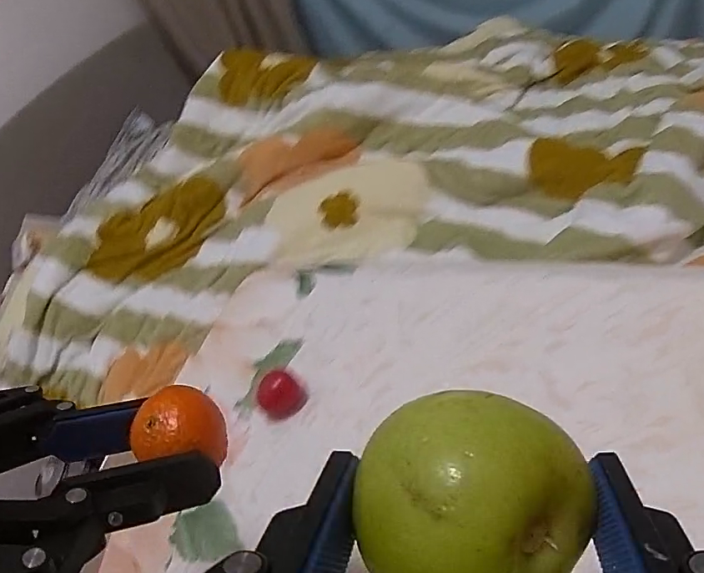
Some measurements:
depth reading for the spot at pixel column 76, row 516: 116 millimetres.
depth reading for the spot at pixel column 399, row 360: 353 millimetres.
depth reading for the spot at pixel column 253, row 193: 997 millimetres.
